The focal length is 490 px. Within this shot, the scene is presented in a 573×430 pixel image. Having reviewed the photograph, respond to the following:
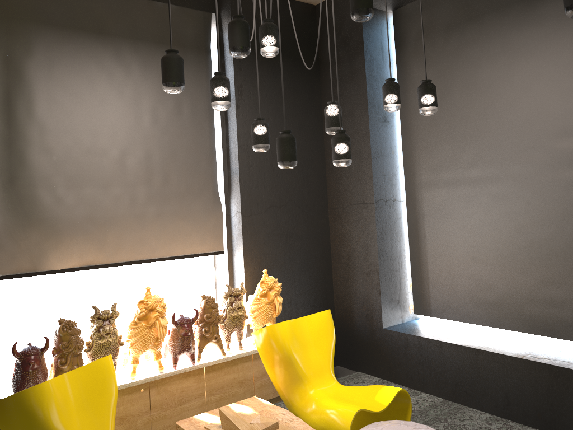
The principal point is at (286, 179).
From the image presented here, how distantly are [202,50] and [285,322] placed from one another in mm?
2747

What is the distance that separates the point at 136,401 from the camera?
11.8ft

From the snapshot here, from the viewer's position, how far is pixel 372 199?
15.9ft

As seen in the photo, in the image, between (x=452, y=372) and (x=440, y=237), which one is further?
(x=440, y=237)

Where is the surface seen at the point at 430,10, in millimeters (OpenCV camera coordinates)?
(1397, -1630, 4800)

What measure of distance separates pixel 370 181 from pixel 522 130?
1.44 m

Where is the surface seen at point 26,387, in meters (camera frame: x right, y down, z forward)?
(-1.65, 1.32, 3.15)

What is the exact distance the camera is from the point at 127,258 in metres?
4.26

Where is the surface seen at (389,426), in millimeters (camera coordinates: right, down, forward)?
(608, 1459, 2915)

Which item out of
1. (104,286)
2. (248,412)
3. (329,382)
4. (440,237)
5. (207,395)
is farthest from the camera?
(440,237)

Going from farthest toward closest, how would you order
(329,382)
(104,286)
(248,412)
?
(104,286) > (329,382) > (248,412)

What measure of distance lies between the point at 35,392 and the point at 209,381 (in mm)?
1677

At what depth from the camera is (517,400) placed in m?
3.71

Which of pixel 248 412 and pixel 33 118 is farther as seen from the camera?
pixel 33 118

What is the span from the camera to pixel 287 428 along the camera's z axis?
3.14 meters

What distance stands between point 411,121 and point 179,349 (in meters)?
3.06

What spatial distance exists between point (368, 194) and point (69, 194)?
8.92 feet

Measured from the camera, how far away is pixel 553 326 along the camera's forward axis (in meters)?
3.91

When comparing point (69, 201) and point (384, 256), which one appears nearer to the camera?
point (69, 201)

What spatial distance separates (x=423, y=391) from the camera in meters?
4.40

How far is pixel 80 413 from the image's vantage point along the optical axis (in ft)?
8.96

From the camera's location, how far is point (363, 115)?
16.2ft

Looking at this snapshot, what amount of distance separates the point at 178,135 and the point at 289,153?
1955mm
